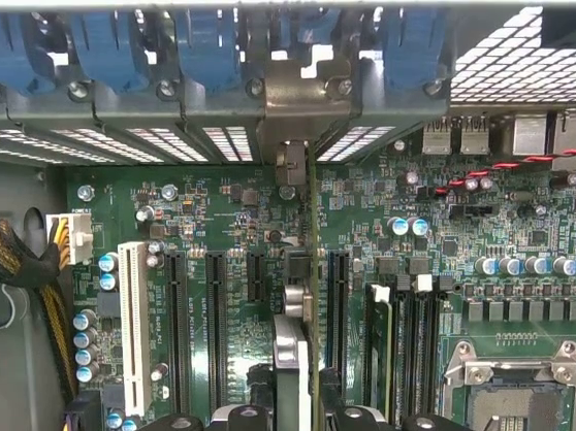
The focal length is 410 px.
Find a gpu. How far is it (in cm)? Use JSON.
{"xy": [291, 352], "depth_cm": 13.3}
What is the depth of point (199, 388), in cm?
21.2
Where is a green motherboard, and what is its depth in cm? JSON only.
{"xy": [221, 202], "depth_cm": 20.3}
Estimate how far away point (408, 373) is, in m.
0.21
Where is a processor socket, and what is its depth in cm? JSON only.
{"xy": [514, 399], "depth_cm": 21.2}
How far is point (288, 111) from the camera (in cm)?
9.3
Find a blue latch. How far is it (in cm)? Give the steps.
Position in the image: (107, 48)
Opposite edges: (78, 59), (139, 43)
Apparent span = sqrt((139 - 78)^2 + (59 - 43)^2) = 63 px
Real span: about 1.2 cm
Distance from the camera = focal length * real span / apparent span = 410 * 1.2 / 63 = 7.8 cm
